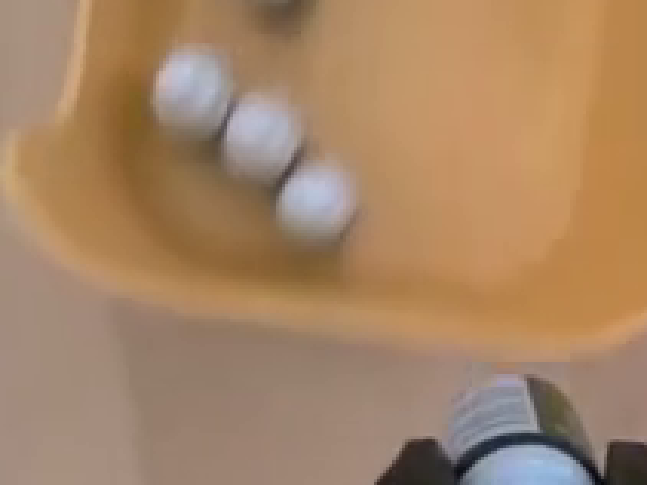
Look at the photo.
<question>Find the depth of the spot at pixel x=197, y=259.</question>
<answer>around 27.3 centimetres</answer>
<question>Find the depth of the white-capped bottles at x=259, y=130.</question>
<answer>around 24.0 centimetres</answer>
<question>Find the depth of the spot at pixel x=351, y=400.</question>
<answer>around 27.5 centimetres</answer>
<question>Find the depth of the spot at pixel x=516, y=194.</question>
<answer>around 27.8 centimetres</answer>
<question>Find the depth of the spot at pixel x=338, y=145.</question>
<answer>around 27.9 centimetres</answer>
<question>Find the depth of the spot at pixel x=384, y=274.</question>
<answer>around 27.5 centimetres</answer>
